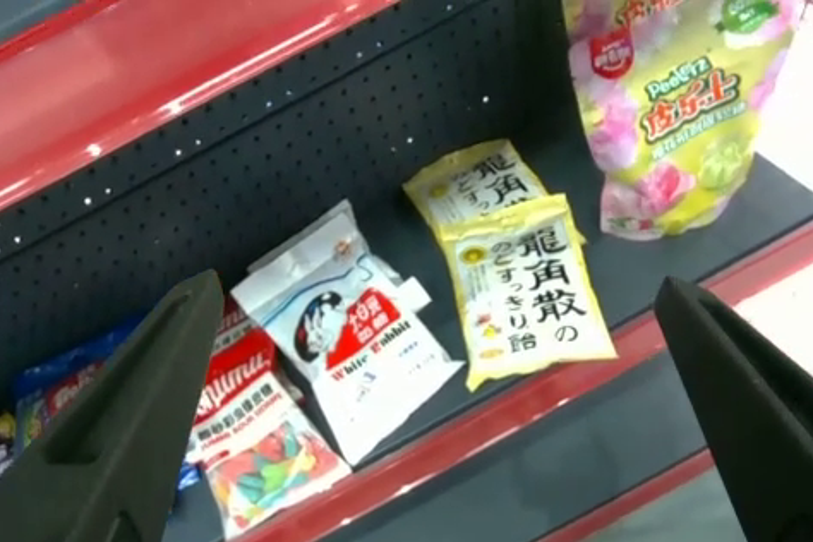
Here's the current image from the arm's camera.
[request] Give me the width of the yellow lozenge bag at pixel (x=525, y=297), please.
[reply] My estimate is 125 millimeters.
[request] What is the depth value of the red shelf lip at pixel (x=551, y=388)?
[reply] About 526 millimeters from the camera.
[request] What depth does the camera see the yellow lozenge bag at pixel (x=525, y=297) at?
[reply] I'd say 531 millimeters.
